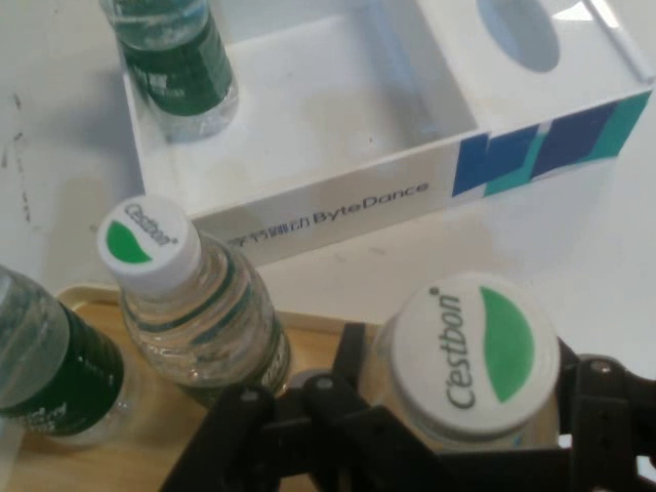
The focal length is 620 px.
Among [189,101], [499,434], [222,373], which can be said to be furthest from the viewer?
[189,101]

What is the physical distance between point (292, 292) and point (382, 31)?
227mm

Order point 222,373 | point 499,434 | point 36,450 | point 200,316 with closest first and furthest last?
point 499,434 < point 200,316 < point 222,373 < point 36,450

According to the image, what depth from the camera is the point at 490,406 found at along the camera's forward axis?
0.429 ft

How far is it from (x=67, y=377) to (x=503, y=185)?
28.6cm

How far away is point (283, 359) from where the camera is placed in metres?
0.32

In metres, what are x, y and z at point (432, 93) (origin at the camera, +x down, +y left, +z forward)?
(-0.105, -0.072, 0.432)

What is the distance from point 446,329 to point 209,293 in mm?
114

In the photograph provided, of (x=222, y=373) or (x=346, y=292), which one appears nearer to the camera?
(x=222, y=373)

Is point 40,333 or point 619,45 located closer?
point 40,333

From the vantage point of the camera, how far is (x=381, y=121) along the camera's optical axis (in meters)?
0.45

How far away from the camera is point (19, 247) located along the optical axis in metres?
0.43

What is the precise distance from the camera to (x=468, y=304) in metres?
0.15

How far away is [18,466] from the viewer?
366 millimetres

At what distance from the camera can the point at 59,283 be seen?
0.42 m

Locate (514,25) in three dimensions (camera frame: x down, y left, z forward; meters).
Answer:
(-0.139, -0.116, 0.393)

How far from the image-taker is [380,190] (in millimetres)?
372

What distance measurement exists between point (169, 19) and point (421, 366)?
0.30 m

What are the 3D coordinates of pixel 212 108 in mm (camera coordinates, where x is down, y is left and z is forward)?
(-96, 81, 433)

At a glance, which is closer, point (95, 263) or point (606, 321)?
point (606, 321)

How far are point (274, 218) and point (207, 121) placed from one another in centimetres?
12.0

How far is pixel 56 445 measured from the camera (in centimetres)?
36.9

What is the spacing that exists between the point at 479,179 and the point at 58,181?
299mm
